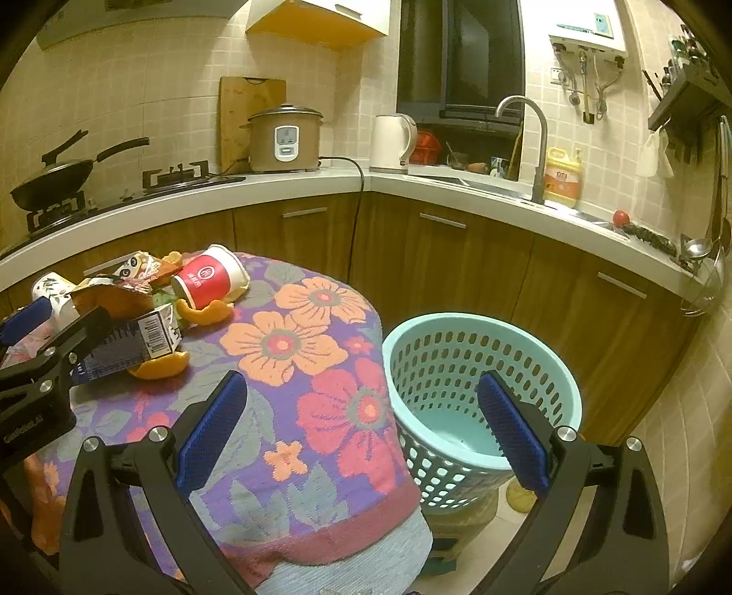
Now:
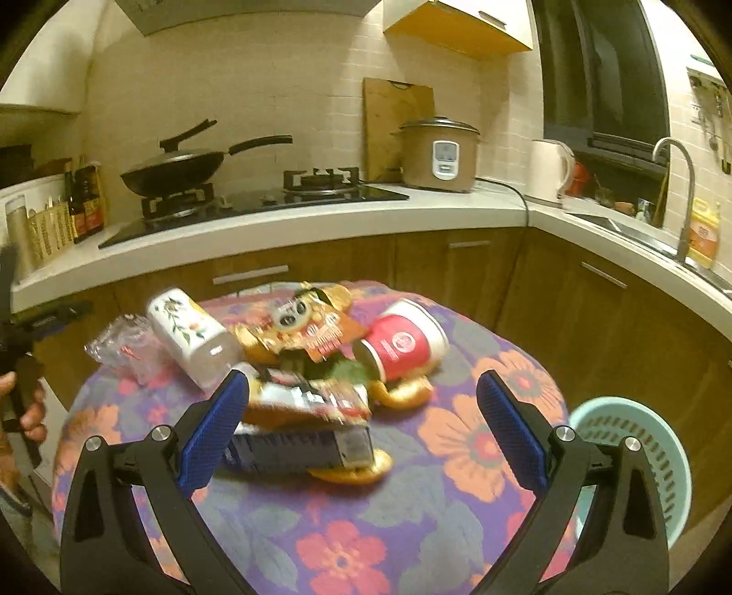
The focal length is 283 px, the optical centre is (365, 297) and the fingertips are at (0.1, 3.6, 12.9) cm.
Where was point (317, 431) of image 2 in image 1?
[128, 323]
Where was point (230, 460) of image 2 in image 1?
[80, 371]
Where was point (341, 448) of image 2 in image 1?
[144, 336]
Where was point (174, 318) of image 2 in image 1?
[49, 290]
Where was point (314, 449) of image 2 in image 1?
[128, 341]
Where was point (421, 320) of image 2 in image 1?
[224, 258]
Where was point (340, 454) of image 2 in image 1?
[145, 344]
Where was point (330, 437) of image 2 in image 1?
[136, 326]
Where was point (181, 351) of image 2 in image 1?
[53, 310]
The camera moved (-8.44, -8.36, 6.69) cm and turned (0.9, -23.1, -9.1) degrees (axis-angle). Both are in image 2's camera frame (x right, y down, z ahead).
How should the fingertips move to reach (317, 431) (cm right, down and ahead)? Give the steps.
Same point in image 1: (128, 323)
Lens distortion: too large to triangulate
Depth by eye ≈ 16.2 cm
Right of the camera ≈ -3.0 cm
Down from the camera ≈ 8.4 cm
From the fingertips = (right, down, depth) - fingertips = (-3.0, 8.4, 16.2) - (0.1, 3.6, 12.9) = (-3.1, 4.8, 3.3) cm
Between the fingers? no
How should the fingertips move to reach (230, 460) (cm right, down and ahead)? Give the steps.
Same point in image 1: (80, 371)
Lens distortion: too large to triangulate
Depth by eye ≈ 16.5 cm
Right of the camera ≈ -9.9 cm
Down from the camera ≈ 12.0 cm
From the fingertips = (right, down, depth) - fingertips = (-9.9, 12.0, 16.5) - (0.1, 3.6, 12.9) = (-10.0, 8.4, 3.6) cm
Between the fingers? no
